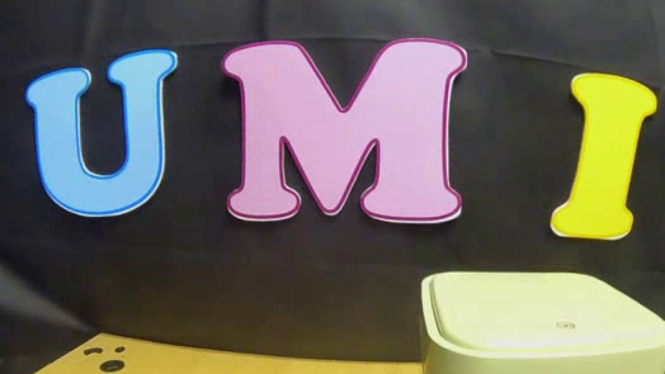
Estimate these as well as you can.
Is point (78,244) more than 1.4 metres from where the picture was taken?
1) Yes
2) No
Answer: 2
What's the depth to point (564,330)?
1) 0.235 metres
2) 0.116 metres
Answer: 1
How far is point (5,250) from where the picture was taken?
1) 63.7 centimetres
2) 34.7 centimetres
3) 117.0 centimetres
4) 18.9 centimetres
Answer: 1
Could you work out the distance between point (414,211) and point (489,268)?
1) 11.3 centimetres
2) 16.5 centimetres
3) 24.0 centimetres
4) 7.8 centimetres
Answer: 2
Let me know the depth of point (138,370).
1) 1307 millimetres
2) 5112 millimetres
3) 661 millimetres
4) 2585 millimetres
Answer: 3
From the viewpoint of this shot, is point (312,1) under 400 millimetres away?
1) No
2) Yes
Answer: 1
